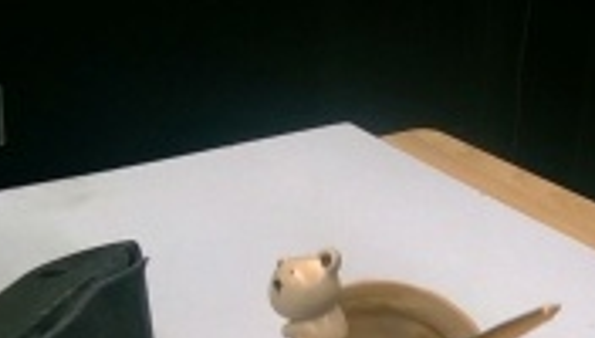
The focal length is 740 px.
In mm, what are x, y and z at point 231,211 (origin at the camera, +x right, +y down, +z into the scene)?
(-46, 32, 568)

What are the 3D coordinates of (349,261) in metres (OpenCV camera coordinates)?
(0.036, 0.062, 0.490)

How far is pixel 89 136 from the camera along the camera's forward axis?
1.15 m

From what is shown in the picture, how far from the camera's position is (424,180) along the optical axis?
61.1cm

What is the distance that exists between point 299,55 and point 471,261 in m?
0.89

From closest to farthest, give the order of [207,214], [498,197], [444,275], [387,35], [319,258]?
[319,258] < [444,275] < [207,214] < [498,197] < [387,35]

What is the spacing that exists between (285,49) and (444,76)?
43.4 centimetres

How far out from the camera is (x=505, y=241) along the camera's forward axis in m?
0.51

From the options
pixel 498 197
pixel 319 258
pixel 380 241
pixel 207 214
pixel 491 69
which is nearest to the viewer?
pixel 319 258

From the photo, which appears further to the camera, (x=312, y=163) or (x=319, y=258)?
(x=312, y=163)

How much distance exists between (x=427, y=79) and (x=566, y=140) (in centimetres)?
38.9

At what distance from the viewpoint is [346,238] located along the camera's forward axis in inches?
20.62

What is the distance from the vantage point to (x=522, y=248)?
0.50 m

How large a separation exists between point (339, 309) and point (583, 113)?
150.1cm

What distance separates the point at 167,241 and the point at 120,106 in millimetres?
670

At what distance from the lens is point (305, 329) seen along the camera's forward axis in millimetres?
278

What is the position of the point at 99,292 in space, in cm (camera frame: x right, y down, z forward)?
(-2.0, 1.3, 8.2)

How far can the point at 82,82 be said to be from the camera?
1115 millimetres

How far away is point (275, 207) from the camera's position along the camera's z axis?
571 mm

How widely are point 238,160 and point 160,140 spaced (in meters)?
0.58

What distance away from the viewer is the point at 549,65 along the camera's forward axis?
1578 millimetres

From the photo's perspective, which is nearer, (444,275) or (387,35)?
(444,275)

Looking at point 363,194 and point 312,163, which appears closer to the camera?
point 363,194
